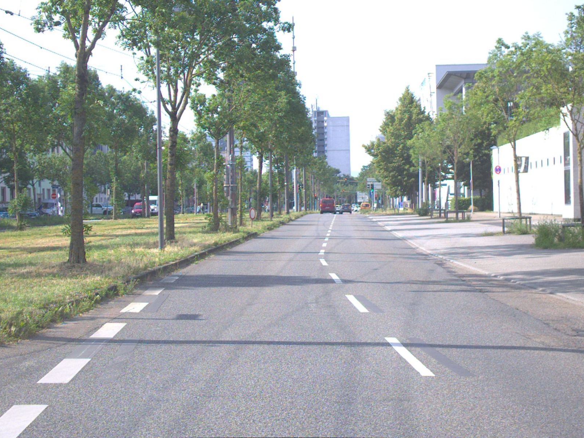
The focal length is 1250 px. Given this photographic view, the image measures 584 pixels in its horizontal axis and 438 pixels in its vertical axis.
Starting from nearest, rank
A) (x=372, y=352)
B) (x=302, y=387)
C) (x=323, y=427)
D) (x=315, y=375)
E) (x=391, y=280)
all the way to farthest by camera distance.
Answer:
1. (x=323, y=427)
2. (x=302, y=387)
3. (x=315, y=375)
4. (x=372, y=352)
5. (x=391, y=280)

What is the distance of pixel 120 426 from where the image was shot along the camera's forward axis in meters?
8.76

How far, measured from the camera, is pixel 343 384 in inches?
424

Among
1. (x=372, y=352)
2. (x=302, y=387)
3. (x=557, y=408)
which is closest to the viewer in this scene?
(x=557, y=408)

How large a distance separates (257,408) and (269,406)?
0.53ft

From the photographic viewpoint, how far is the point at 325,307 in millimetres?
18507

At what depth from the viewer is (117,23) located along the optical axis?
2318 cm

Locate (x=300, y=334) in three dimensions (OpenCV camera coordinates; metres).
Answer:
(0.10, 1.36, 14.73)

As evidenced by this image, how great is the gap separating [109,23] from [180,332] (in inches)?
384

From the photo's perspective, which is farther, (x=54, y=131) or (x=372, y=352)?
(x=54, y=131)

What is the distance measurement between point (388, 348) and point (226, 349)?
5.78 ft

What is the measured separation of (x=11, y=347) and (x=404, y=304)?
786 cm

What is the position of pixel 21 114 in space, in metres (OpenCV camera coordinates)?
(-13.45, -5.16, 62.06)

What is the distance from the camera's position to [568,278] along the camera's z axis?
24596mm

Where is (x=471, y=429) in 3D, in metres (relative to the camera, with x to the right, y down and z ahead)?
(1.24, 1.44, 8.67)

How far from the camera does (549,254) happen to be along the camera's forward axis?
111 ft

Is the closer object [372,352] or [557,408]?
[557,408]

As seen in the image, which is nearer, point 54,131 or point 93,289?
point 93,289

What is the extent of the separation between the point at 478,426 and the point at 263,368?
339 cm

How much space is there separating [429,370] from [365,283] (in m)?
12.4

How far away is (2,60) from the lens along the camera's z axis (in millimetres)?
50244

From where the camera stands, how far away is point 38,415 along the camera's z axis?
9132 mm

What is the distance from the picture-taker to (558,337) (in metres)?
14.9
